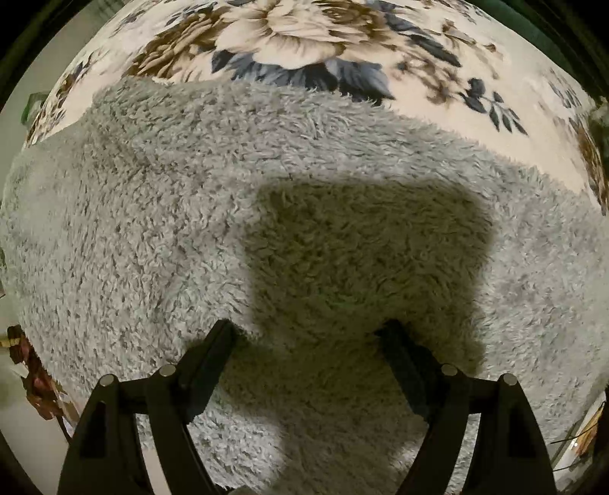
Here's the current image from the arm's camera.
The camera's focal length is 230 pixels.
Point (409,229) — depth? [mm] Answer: About 122 mm from the camera.
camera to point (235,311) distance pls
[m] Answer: Looks like 0.126 m.
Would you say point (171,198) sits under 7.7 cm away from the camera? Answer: No.
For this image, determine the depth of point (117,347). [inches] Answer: Roughly 4.9 in.
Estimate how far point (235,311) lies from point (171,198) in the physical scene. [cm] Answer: 8.7 cm or so.
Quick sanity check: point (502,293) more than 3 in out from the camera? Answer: Yes.
